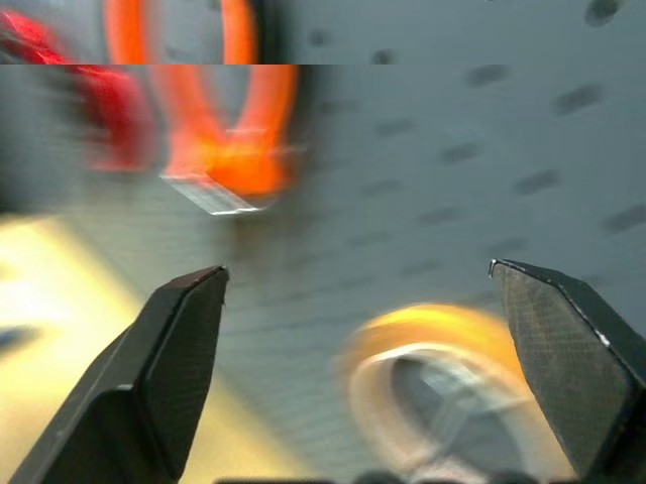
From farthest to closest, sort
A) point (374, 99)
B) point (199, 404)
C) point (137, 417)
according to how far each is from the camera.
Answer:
point (374, 99)
point (199, 404)
point (137, 417)

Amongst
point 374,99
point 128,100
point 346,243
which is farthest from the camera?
point 128,100

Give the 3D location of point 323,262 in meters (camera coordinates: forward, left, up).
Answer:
(0.191, -0.002, -0.010)

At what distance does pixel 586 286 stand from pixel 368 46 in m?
0.10

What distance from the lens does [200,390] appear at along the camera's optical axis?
0.08m

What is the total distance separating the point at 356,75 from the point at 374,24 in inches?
0.68

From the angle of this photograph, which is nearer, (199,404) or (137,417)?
(137,417)

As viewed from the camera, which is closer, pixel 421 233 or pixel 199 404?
pixel 199 404

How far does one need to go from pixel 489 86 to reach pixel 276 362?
205 mm

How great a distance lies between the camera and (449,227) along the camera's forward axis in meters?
0.14

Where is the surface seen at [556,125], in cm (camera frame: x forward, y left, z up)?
(11.1, -6.7, 3.3)

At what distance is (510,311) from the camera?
0.10 metres

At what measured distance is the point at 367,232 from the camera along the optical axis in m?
0.17

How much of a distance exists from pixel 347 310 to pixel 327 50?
0.378 feet

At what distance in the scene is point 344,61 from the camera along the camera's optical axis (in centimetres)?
14.2

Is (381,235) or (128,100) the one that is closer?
(381,235)

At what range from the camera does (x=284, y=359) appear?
0.25m

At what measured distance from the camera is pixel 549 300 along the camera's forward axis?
79mm

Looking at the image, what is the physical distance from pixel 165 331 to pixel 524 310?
7.7 cm

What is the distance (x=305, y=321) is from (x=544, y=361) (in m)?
0.15

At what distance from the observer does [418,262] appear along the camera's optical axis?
0.519ft

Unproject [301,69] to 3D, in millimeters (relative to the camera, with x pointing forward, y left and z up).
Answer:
(153, 7, 67)

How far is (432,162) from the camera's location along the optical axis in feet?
0.45
